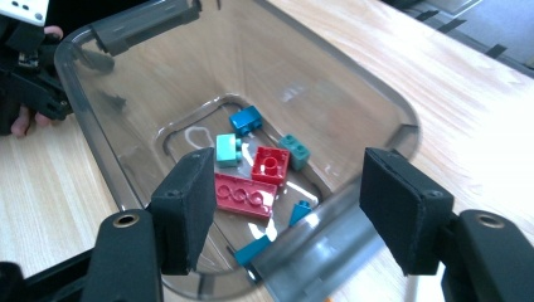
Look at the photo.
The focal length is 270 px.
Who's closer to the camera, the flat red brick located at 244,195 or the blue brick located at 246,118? The flat red brick.
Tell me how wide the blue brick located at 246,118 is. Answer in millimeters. 32 millimeters.
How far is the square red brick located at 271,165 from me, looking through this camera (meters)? 0.268 meters.
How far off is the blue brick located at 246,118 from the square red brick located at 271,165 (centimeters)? 6.3 centimeters.
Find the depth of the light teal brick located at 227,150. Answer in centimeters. 27.6 centimeters.
